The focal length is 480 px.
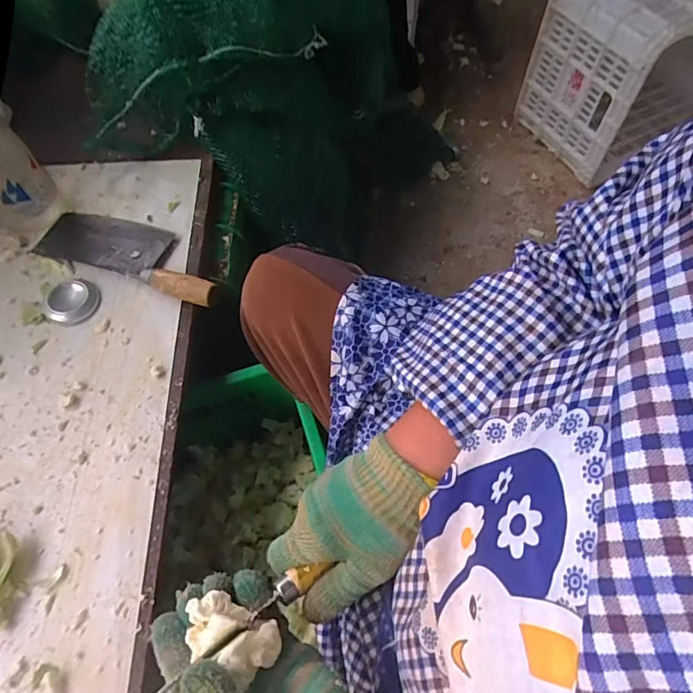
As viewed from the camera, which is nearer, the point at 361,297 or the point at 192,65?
the point at 361,297

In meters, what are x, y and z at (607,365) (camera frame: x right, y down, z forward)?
(0.104, 0.007, 0.190)

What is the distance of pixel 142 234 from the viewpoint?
644mm

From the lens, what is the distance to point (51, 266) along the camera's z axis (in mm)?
622

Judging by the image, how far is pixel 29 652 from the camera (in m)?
0.429

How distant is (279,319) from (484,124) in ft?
3.806

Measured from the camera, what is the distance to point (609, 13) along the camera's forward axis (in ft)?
3.194

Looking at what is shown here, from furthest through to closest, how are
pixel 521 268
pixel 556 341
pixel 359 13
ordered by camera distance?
pixel 359 13 > pixel 521 268 > pixel 556 341

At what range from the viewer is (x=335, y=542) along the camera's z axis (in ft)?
0.983

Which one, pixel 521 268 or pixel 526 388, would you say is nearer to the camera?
pixel 526 388

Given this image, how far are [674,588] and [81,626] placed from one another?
495 millimetres

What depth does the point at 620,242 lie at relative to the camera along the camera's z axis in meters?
0.283

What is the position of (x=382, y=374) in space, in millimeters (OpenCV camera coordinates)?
(32, 25, 426)

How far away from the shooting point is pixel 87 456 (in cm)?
51.3

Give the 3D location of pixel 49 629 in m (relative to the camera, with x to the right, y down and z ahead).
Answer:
(-0.271, 0.258, 0.437)

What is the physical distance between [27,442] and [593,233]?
1.890 feet

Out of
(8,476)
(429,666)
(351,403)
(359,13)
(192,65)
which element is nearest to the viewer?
(429,666)

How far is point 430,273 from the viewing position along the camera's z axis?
1106 millimetres

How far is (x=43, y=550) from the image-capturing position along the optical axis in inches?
18.41

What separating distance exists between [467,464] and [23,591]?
1.496 ft

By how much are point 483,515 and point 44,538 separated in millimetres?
456

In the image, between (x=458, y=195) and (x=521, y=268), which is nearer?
(x=521, y=268)

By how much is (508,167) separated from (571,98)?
203 millimetres
